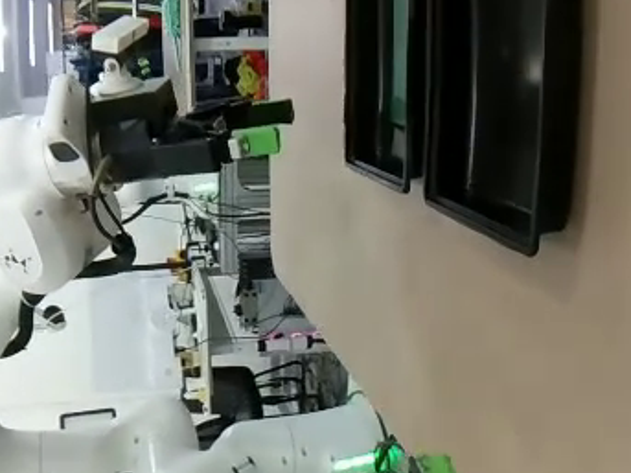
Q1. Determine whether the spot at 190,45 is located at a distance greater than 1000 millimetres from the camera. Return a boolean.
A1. true

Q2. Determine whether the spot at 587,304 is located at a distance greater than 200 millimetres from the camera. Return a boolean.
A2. true

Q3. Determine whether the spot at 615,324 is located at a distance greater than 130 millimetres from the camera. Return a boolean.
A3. true

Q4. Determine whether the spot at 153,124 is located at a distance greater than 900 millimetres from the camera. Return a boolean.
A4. false

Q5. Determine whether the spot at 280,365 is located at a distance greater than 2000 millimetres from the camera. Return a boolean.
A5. true

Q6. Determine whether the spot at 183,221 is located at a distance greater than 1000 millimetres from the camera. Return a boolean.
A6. true

